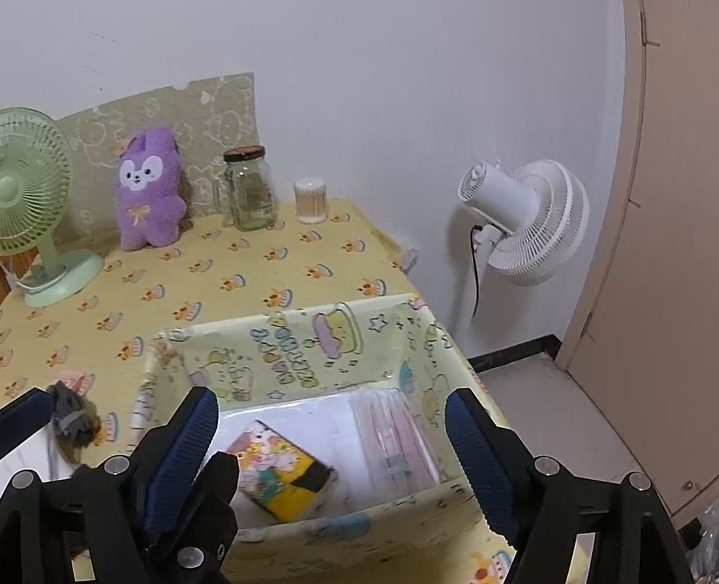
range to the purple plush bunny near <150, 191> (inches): 20.6
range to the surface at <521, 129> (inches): 30.7
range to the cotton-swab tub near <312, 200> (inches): 24.0
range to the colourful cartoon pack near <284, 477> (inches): 8.1
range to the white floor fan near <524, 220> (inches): 26.5
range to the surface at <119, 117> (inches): 20.1
